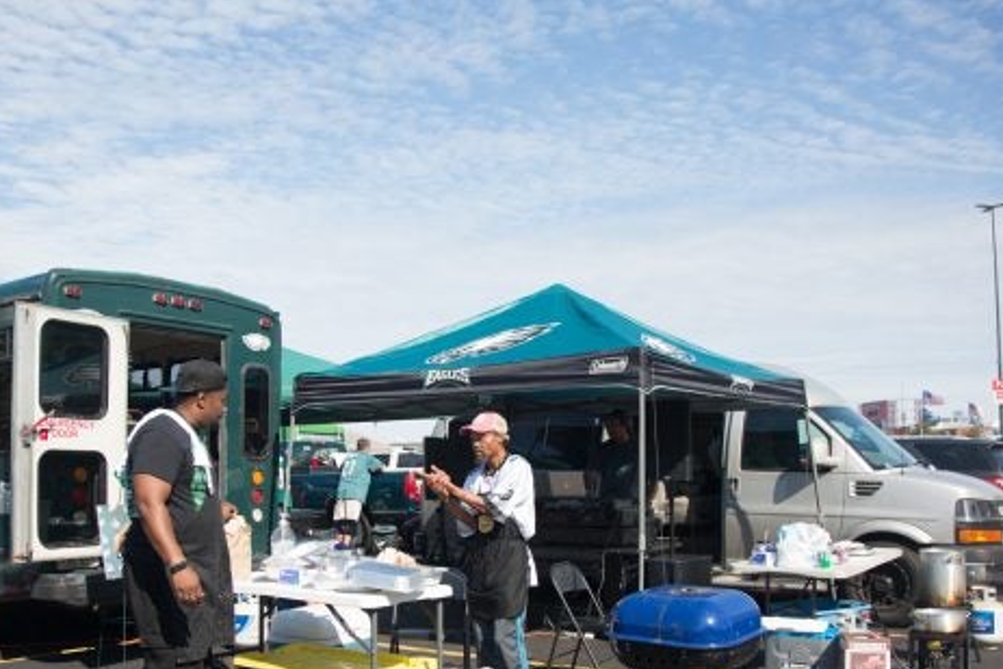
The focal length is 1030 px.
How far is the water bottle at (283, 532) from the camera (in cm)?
903.9
